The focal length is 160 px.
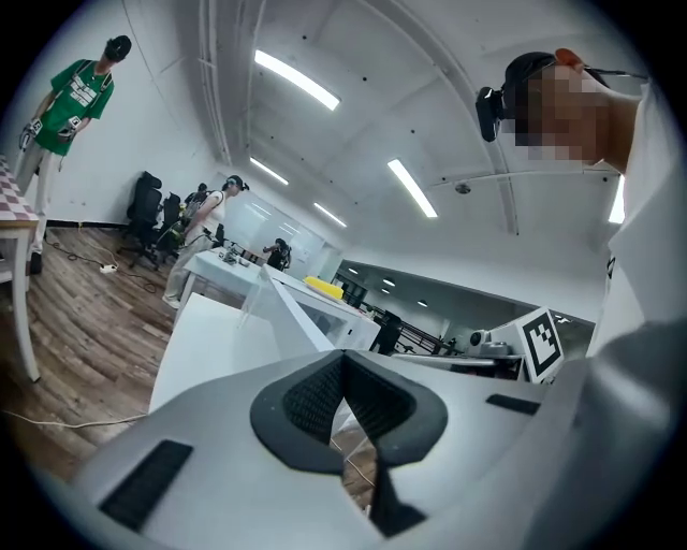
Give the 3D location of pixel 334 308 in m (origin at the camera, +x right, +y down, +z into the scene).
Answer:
(-0.023, 0.121, 0.520)

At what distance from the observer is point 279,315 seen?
247mm

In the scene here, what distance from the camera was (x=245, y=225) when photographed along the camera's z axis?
4619 mm

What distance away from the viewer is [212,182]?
383.5 centimetres

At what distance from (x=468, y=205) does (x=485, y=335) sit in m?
3.662

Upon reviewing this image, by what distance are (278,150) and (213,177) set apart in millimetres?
2227

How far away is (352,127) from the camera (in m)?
2.426

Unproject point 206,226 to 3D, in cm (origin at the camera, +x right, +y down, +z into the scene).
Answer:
(-141.6, -48.2, 138.6)

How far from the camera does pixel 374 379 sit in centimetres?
7.7

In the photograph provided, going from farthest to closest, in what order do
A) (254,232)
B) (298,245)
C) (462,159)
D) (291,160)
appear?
(298,245) > (254,232) > (291,160) > (462,159)

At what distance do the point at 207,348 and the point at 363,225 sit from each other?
598.0cm

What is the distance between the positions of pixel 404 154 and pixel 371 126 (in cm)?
76.5

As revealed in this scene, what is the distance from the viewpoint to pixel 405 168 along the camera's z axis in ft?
6.006

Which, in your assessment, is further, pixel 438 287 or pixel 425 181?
pixel 438 287

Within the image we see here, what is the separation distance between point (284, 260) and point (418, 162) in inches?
133.12

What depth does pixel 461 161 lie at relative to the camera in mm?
1944

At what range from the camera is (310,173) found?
450.4 centimetres

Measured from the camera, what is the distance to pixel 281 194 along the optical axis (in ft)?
16.616

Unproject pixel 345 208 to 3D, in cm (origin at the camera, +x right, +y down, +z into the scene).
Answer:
(13.6, -223.0, 551.1)

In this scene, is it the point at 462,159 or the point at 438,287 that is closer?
the point at 462,159

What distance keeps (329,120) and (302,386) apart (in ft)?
12.622

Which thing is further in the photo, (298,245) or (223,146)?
(298,245)

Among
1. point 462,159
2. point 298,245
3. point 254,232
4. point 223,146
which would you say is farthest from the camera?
point 298,245
